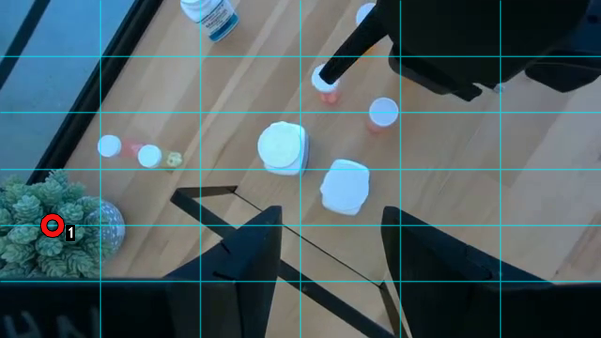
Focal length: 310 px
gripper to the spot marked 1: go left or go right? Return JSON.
{"answer": "left"}

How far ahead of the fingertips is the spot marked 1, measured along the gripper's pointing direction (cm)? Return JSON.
{"answer_cm": 17.7}

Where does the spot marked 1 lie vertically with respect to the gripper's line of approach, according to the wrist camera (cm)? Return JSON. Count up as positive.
{"up_cm": -10.4}

